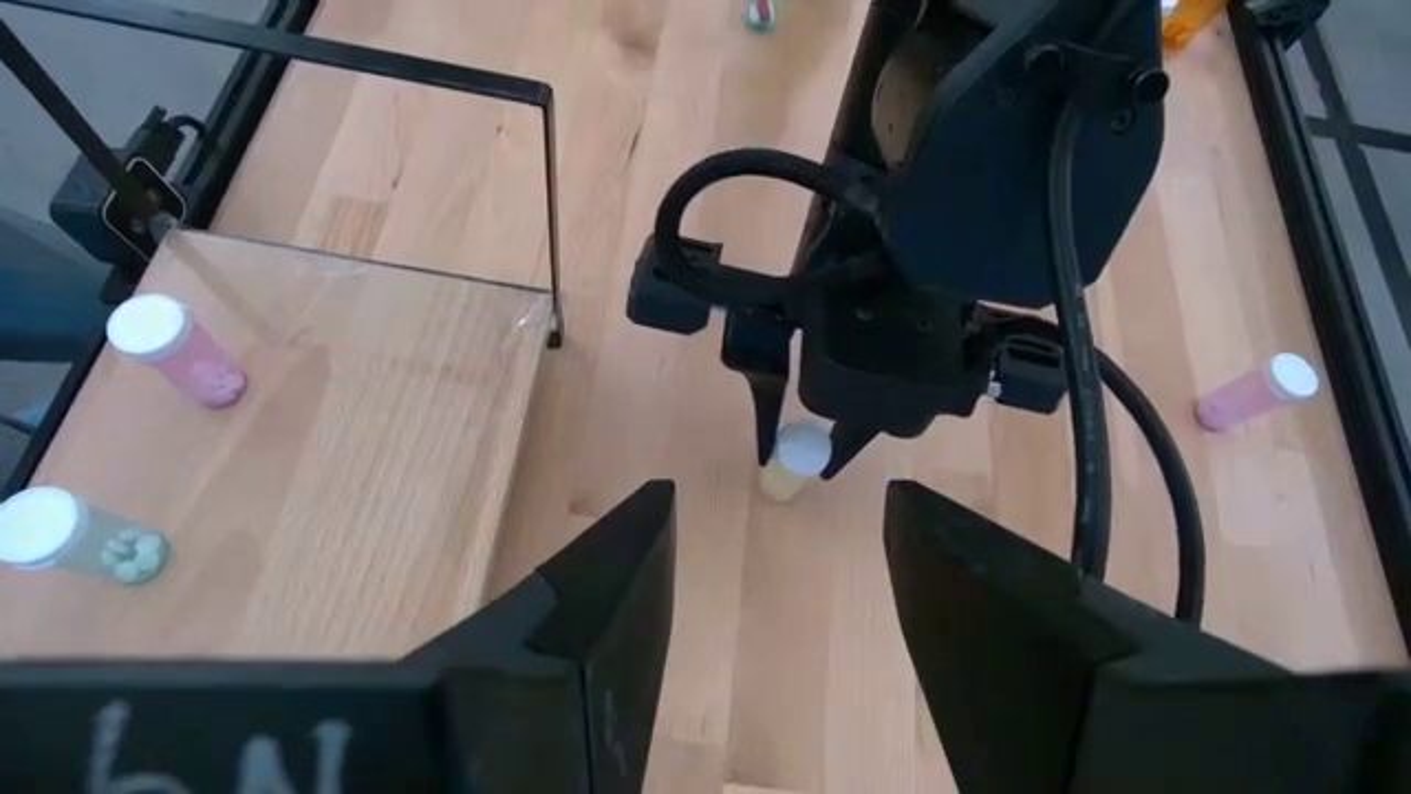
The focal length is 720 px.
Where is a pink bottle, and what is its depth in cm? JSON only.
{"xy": [159, 334], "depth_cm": 27.3}
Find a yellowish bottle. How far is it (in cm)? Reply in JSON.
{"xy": [801, 455], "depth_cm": 33.7}
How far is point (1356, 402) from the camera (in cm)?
45.4
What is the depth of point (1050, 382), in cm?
28.1
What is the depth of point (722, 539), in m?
0.377
